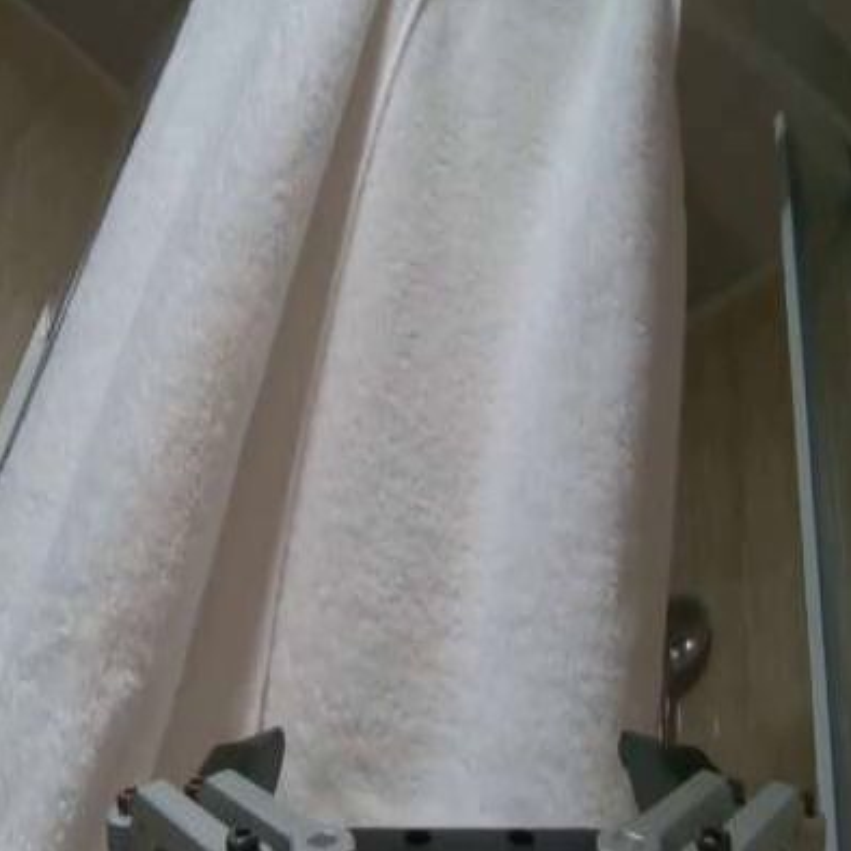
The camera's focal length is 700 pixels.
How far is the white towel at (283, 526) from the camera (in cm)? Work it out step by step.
Real size ≈ 32.8 cm
Opposite edges: (23, 424), (657, 672)
Size in the image = √((657 − 23)² + (672 − 424)²) = 681 px
Depth = focal length × real size ÷ size in the image = 700 × 32.8 ÷ 681 = 33.7 cm
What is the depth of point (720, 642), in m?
0.98
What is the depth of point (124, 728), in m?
0.24
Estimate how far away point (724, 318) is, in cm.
113.3
